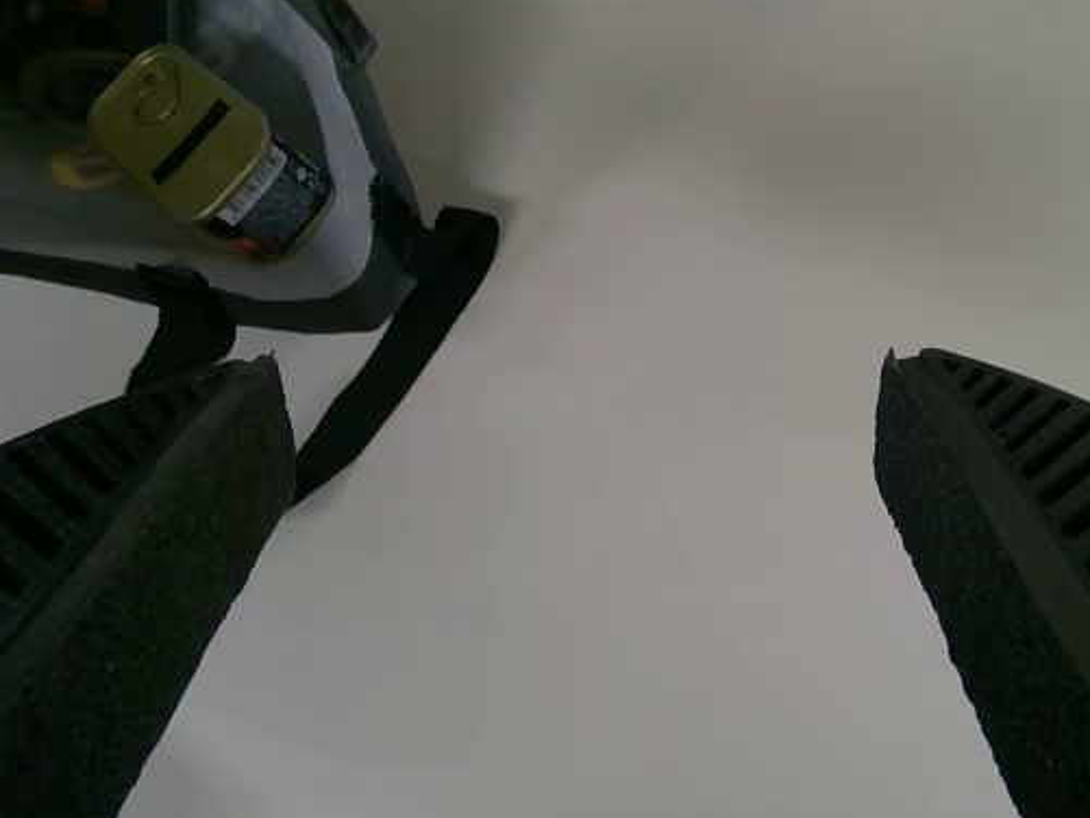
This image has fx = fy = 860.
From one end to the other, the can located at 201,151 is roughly 11 centimeters.
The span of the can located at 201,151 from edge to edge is 5 centimeters.
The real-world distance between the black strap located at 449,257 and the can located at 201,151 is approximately 11 centimeters.
